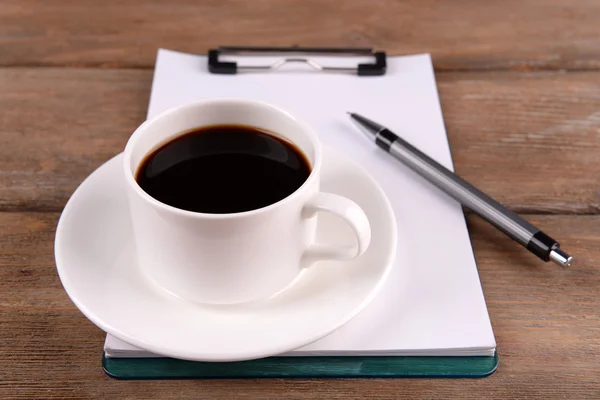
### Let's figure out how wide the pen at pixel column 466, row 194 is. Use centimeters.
My estimate is 0.9 centimeters.

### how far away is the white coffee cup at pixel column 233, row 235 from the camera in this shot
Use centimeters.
Roughly 41.6 centimeters.

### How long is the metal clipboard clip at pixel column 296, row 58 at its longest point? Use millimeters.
Maybe 96 millimeters.

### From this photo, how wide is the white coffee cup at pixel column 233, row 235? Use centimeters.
About 8.1 centimeters, judging by the image.

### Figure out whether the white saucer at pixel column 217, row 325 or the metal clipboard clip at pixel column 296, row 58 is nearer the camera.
I'd say the white saucer.

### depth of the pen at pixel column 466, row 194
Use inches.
Roughly 19.7 inches from the viewpoint.

